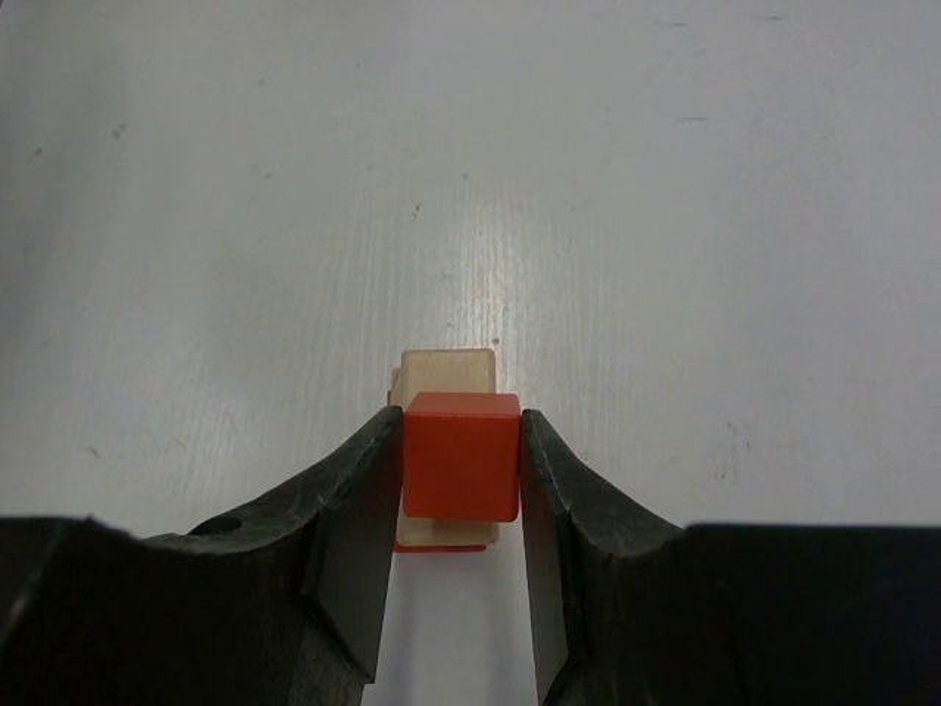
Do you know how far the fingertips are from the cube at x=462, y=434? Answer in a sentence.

The separation between the fingertips and the cube at x=462, y=434 measures 0.6cm.

